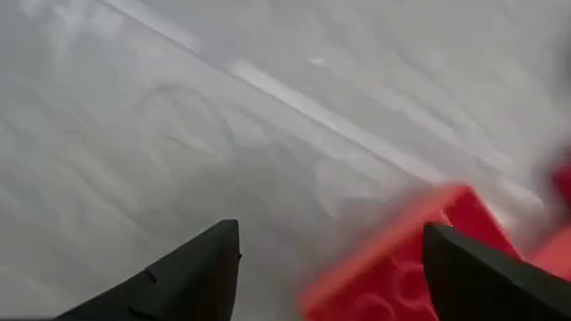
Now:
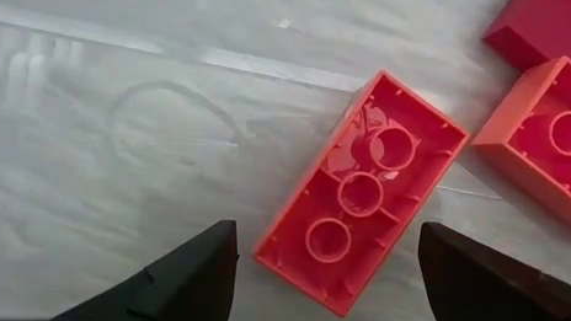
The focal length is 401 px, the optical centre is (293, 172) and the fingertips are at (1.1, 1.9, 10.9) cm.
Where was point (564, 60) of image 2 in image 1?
out of view
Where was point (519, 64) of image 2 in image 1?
out of view
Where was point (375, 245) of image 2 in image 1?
out of view
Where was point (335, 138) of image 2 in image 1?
[404, 227]
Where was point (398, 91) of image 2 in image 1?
[476, 206]
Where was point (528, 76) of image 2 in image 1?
out of view
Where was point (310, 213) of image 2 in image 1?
[363, 289]
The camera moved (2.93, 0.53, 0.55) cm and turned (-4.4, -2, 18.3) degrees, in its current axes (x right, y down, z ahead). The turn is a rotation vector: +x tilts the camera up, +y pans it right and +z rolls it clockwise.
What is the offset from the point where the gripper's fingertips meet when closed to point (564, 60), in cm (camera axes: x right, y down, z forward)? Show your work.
Match in image 1: out of view, so can't triangulate
Estimated depth ≈ 11.7 cm
Right of the camera = (x - centre x) · depth / focal length = (564 - 293) · 11.7 / 401 = 7.9 cm
Down from the camera = (y - centre y) · depth / focal length = (60 - 172) · 11.7 / 401 = -3.3 cm
Offset = (right, down, depth) - fingertips = (7.9, -3.3, 11.7) - (1.1, 1.9, 10.9) = (6.8, -5.2, 0.8) cm
Between the fingers? no
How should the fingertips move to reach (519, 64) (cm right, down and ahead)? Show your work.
Match in image 1: out of view, so can't triangulate
Estimated depth ≈ 13.4 cm
Right of the camera = (x - centre x) · depth / focal length = (519 - 293) · 13.4 / 401 = 7.6 cm
Down from the camera = (y - centre y) · depth / focal length = (64 - 172) · 13.4 / 401 = -3.6 cm
Offset = (right, down, depth) - fingertips = (7.6, -3.6, 13.4) - (1.1, 1.9, 10.9) = (6.5, -5.5, 2.5) cm
Between the fingers? no
